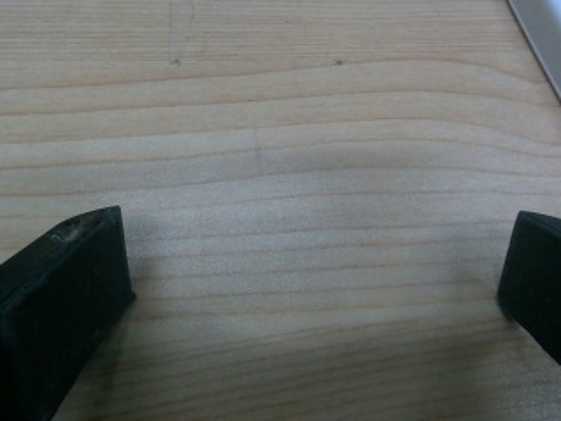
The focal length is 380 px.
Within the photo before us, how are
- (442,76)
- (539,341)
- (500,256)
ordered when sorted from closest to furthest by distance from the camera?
(539,341) < (500,256) < (442,76)

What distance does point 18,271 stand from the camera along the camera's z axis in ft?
0.198

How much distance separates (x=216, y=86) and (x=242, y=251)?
5.7cm

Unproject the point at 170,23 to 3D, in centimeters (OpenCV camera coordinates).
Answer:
(-3.9, -6.7, 13.6)

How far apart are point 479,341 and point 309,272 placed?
0.044 m

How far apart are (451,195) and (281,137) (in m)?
0.052

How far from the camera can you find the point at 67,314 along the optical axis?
0.064m

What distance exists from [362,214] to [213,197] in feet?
0.137

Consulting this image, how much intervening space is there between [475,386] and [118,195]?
0.104m

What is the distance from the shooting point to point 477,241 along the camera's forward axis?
0.336ft

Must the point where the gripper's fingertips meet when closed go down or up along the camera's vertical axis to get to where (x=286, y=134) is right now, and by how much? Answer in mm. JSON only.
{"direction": "up", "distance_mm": 31}

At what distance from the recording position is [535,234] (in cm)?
7.6

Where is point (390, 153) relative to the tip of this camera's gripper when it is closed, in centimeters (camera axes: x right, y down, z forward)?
(2.4, -2.5, 0.0)

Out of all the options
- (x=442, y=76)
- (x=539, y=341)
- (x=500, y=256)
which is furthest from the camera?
(x=442, y=76)

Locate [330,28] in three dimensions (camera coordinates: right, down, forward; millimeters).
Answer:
(18, -65, 135)

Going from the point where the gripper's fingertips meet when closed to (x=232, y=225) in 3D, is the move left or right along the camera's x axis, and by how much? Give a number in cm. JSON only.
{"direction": "left", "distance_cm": 2.2}

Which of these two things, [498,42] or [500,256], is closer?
[500,256]

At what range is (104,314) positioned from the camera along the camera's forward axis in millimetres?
75

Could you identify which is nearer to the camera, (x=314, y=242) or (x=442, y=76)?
(x=314, y=242)

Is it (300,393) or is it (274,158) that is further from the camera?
(274,158)

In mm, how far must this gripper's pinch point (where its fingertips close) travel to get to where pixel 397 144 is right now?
38

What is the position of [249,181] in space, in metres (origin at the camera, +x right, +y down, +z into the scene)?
(-0.009, -0.008, 0.109)

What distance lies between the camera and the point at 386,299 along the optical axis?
0.096m

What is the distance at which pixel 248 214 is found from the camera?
4.14 inches

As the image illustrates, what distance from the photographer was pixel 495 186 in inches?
4.31

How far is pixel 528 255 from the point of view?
0.256 ft
